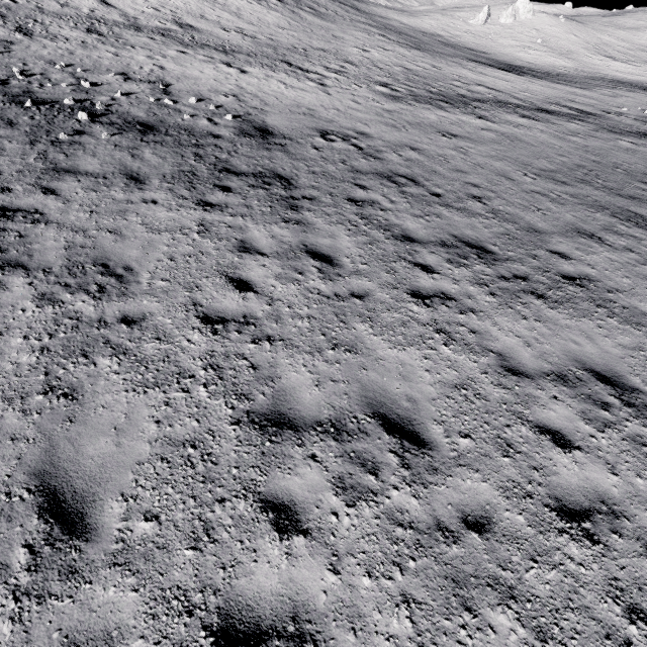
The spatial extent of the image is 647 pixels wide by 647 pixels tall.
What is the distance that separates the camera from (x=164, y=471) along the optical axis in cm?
390

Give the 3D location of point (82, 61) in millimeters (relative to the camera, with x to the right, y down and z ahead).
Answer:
(-11925, -12975, 16000)

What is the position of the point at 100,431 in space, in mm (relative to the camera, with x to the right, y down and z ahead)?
(-2850, 1377, 4137)

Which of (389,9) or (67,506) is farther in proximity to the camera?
(389,9)

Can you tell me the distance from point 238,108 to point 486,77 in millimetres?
24790

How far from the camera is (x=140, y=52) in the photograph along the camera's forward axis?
1850 centimetres

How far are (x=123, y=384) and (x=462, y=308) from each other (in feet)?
20.1

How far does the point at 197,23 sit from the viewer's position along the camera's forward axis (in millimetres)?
24859

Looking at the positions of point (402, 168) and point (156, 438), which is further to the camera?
point (402, 168)

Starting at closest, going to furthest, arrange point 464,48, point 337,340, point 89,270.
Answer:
point 337,340, point 89,270, point 464,48

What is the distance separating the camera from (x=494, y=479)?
4.28 m

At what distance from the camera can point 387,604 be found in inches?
129

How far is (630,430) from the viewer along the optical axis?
16.5 ft

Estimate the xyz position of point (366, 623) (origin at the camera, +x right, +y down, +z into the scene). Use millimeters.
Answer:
(421, 2937, 3170)

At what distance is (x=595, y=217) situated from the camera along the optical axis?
1038cm

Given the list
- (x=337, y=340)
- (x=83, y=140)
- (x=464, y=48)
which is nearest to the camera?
(x=337, y=340)

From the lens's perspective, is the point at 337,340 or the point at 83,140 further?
the point at 83,140

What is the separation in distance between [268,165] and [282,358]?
771cm

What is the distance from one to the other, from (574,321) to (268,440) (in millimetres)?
6602

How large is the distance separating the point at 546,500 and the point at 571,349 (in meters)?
3.24

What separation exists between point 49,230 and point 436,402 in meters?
8.36

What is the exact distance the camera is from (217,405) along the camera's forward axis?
455 cm

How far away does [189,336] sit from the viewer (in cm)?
534
